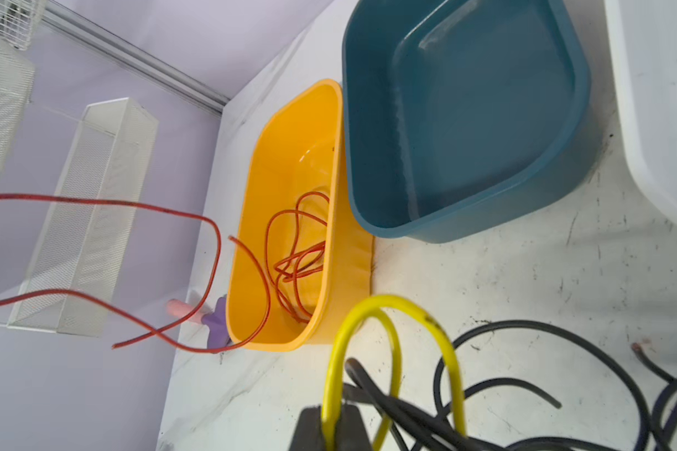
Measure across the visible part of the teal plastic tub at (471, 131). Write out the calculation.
Physical size ≈ 17.3 cm
Edges: (345, 109), (571, 24)
Size in the image = sqrt((571 - 345)^2 + (109 - 24)^2) = 241 px
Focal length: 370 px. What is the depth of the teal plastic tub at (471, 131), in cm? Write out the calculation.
Distance = focal length * physical size / size in the image = 370 * 17.3 / 241 = 26.6 cm
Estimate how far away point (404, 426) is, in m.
0.094
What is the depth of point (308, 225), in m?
0.429
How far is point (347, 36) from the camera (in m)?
0.357
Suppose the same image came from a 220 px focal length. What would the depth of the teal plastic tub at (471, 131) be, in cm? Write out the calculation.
Distance = focal length * physical size / size in the image = 220 * 17.3 / 241 = 15.8 cm
